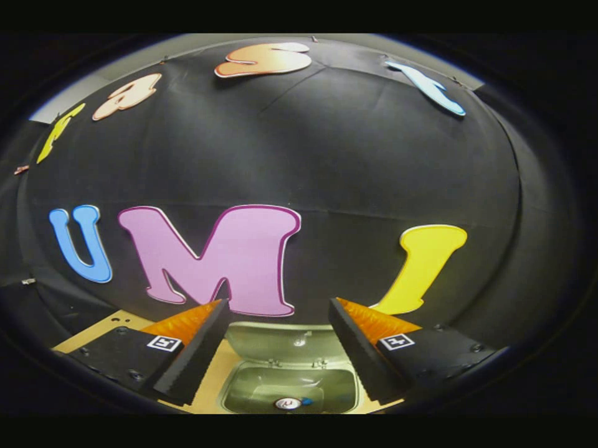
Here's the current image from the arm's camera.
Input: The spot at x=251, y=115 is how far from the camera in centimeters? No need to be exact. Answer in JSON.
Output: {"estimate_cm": 27}
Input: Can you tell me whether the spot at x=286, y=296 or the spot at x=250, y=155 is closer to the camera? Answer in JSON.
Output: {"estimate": "spot at x=250, y=155"}
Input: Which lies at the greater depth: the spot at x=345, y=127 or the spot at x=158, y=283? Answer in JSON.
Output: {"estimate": "spot at x=158, y=283"}
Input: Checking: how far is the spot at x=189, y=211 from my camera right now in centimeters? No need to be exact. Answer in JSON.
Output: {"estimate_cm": 30}
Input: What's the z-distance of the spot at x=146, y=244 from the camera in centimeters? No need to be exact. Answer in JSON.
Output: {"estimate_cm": 31}
